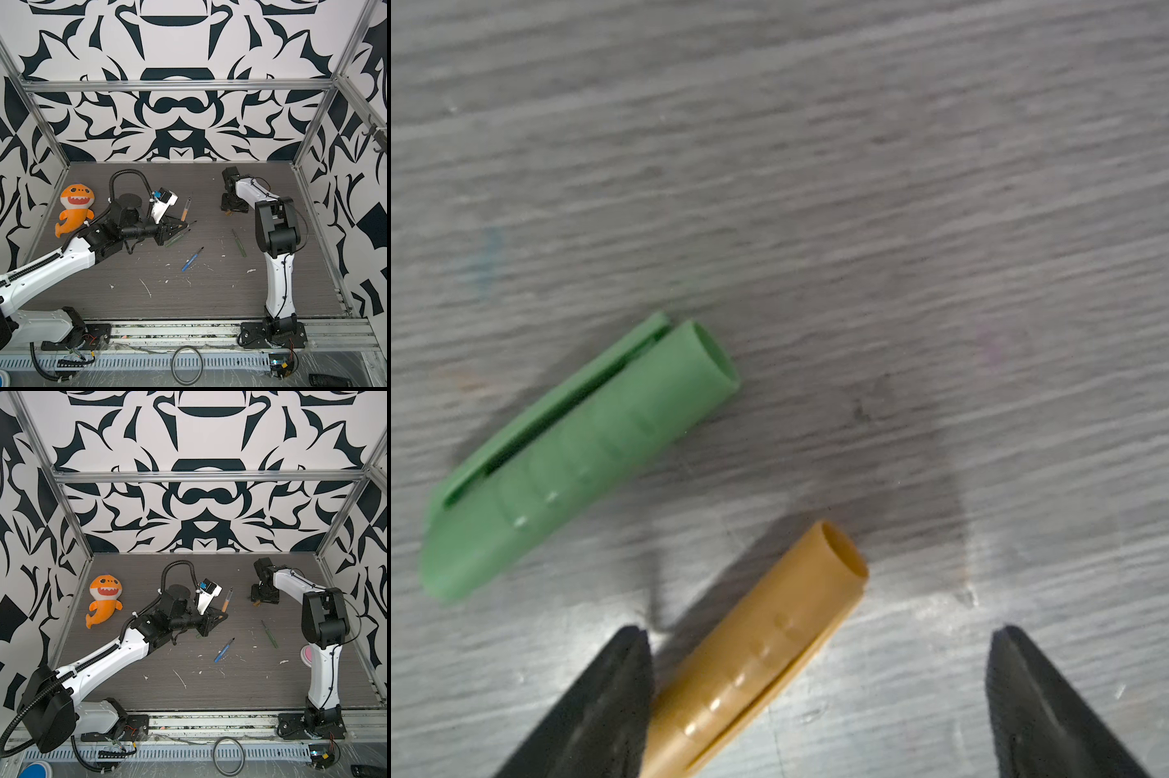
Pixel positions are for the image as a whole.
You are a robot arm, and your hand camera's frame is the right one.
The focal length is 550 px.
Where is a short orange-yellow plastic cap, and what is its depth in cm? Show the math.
Position in the image: (761, 657)
Edges: (708, 635), (775, 698)
Apparent size = √((775 - 708)² + (698 - 635)²) = 92 px
Physical size ≈ 1.5 cm
Distance = focal length · physical size / apparent size = 550 · 1.5 / 92 = 9.0 cm
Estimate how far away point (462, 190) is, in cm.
8.7
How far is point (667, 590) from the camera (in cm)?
10.2
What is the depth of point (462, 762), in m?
0.105
